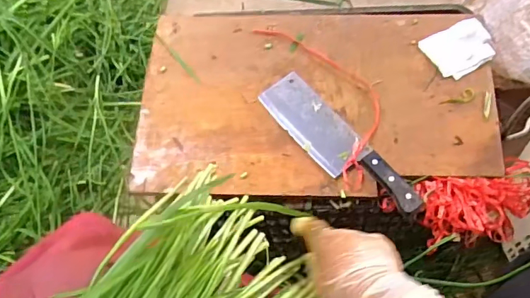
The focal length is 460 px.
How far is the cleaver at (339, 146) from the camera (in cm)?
62.4
